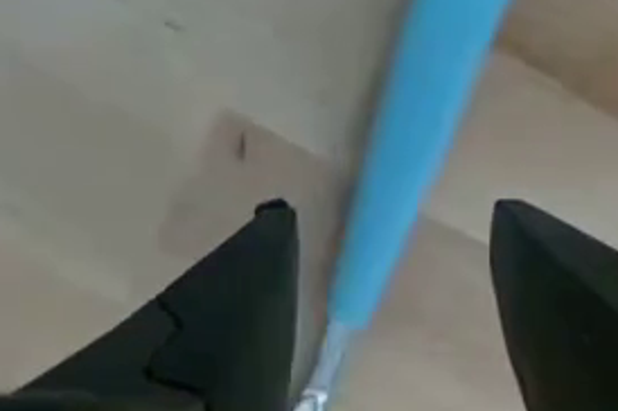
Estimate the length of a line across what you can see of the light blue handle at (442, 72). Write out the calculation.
Actual span ≈ 1.3 cm
Edge pixels: (396, 54), (471, 84)
Span in pixels = √((471 - 396)² + (84 - 54)²) = 81 px
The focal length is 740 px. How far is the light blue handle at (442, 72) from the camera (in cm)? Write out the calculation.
Distance from the camera = focal length · actual span / span in pixels = 740 · 1.3 / 81 = 11.9 cm
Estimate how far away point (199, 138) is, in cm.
13.1
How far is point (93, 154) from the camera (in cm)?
13.2
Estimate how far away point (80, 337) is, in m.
0.142
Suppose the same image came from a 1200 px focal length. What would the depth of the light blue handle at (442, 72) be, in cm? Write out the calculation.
Distance from the camera = focal length · actual span / span in pixels = 1200 · 1.3 / 81 = 19.3 cm
